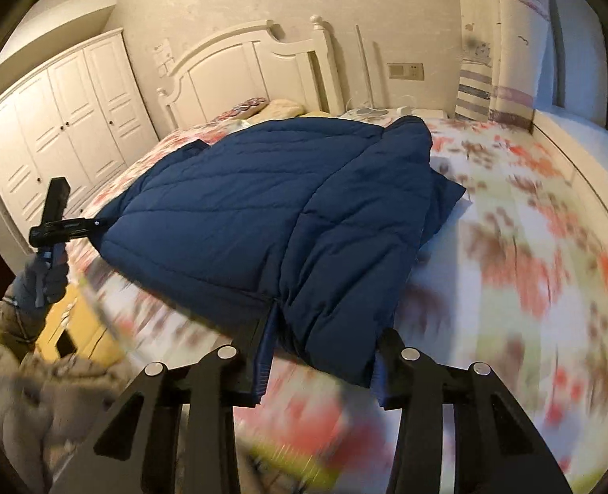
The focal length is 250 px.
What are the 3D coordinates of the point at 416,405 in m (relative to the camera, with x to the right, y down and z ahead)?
(0.031, 0.044, 0.053)

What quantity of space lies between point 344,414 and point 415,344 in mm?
65

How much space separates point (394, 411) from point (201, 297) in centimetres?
15.3

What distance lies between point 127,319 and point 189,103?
6.021 feet

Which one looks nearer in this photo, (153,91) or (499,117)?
(499,117)

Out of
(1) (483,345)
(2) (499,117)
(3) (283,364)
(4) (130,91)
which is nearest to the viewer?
(1) (483,345)

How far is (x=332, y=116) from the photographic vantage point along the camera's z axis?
1092 millimetres

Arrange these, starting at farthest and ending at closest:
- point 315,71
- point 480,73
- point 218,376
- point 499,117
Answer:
1. point 315,71
2. point 480,73
3. point 499,117
4. point 218,376

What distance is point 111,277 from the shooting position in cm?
28.7

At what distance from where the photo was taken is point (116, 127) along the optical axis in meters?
1.488

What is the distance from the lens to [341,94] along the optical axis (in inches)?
42.03

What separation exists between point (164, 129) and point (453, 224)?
236.0 cm

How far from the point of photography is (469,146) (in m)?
0.300

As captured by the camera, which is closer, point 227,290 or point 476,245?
point 227,290

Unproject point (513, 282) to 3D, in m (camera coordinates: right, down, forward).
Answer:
(0.167, 0.028, 0.142)

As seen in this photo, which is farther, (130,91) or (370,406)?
(130,91)

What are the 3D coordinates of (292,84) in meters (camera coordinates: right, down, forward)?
(-0.066, -0.870, 1.118)

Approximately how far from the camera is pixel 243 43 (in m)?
1.004

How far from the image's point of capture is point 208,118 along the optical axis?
151.6 centimetres

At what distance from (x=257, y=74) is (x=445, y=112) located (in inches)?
40.46

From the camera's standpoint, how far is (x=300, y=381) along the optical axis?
0.149 m

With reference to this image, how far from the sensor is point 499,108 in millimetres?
323

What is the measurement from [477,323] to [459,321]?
1.5 centimetres
